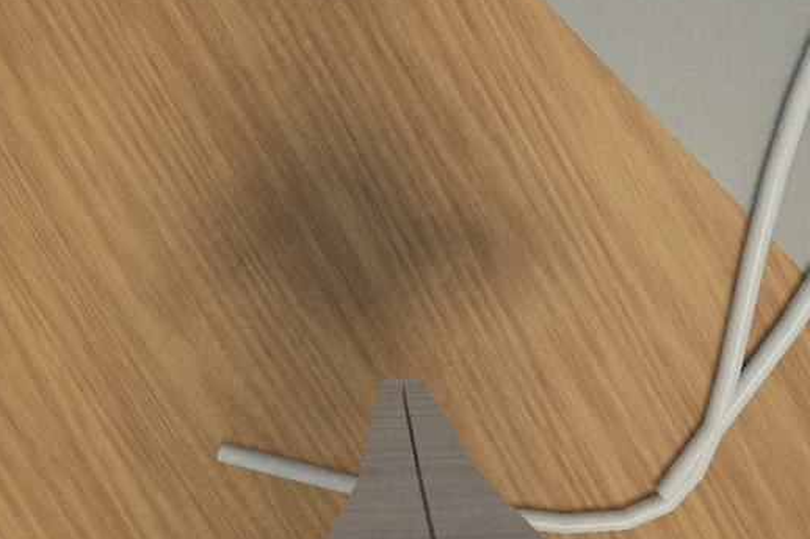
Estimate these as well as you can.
Question: gripper pushed 1.8 inches where it points... still short of the point at 798,57? (Y/N)
Answer: Y.

Question: How much reach is still needed along the approach axis to get level with the point at 754,268?
Answer: 2.0 inches.

Question: Does the point at 798,57 appear on the right-hand side relative to the gripper? (Y/N)
Answer: Y.

Question: Estimate the vertical offset, in the end effector's frame, from the end-effector axis to the point at 798,57.
Answer: Up by 2.8 inches.

Question: What's the tool-frame vertical offset between the gripper's line and the point at 754,268?
Answer: Up by 0.4 inches.

Question: What's the left-right separation from the fingertips to the point at 754,268?
Answer: Right by 4.4 inches.

